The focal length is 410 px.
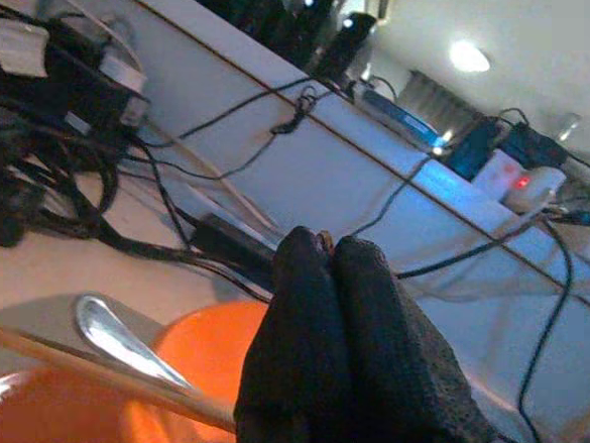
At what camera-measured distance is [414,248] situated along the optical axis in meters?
0.483

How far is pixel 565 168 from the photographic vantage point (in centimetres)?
49.5

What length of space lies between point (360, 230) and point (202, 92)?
26.3cm

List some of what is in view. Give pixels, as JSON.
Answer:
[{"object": "chopstick", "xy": [91, 367]}]

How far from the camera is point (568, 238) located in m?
0.459

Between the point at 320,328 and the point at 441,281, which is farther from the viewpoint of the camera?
the point at 441,281

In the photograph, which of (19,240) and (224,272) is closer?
(19,240)

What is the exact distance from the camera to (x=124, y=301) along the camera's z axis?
30.7 cm

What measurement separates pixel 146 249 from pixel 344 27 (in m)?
0.368

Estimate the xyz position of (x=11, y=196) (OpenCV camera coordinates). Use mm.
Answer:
(-198, -18, 284)

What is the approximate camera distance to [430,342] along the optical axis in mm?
64

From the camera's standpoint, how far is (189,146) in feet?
1.710

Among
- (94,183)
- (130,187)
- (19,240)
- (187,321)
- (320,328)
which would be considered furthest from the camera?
(130,187)

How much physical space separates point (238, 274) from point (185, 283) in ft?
0.295

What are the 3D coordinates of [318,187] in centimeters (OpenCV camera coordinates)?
(2.8, -4.2, 50.0)

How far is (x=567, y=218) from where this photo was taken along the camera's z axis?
1.552 feet

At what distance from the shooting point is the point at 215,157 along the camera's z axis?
51.9cm

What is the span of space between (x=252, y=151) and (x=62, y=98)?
0.213 m
